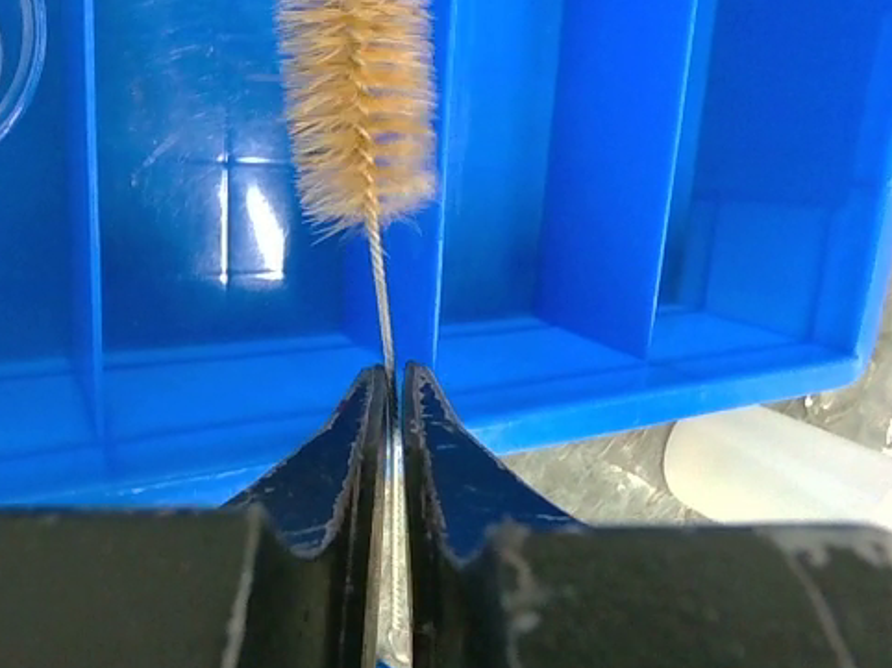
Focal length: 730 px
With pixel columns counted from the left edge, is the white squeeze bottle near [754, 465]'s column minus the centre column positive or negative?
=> positive
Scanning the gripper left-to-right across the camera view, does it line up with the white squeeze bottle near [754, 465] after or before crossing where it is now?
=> after
